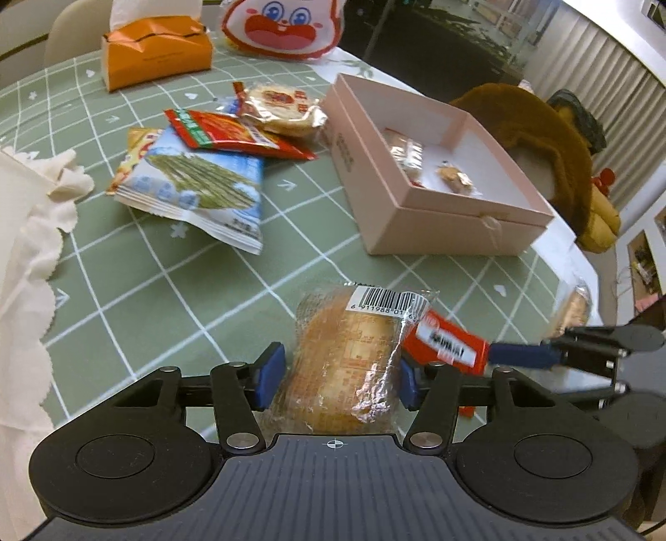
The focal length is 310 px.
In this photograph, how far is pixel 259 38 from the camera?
0.387 m

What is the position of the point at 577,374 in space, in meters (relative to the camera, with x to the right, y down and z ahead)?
(0.254, 0.104, 0.237)

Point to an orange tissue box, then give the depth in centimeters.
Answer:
(155, 50), 26.4 centimeters

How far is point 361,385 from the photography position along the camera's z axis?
0.110 m

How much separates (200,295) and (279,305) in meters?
0.049

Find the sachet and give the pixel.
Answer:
(450, 349)

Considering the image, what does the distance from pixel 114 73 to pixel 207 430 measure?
39.8 centimetres

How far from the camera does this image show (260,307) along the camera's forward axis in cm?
18.5

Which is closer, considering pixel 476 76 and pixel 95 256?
pixel 95 256

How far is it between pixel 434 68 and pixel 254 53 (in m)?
1.821

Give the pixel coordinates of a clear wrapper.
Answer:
(345, 366)

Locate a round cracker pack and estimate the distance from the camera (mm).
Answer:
[279, 106], 265 mm

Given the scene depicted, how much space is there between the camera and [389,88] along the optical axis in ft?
1.009

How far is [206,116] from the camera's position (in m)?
0.212

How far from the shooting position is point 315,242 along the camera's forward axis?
0.746 ft

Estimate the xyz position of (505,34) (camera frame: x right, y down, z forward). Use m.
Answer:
(1.147, -1.608, 1.365)

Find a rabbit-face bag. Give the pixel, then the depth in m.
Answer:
[287,25], 0.381 m

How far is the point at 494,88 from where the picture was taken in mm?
639

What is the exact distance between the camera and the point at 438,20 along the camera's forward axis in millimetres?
1482

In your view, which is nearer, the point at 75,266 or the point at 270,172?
the point at 75,266

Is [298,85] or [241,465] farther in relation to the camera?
[298,85]

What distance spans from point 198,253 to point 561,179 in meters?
0.745

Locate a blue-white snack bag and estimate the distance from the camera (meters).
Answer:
(200, 187), 0.166 meters
